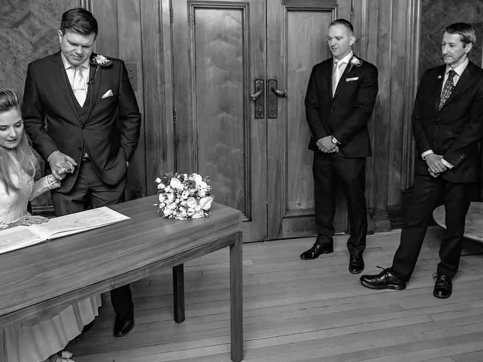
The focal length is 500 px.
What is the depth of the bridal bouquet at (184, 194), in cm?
246.7
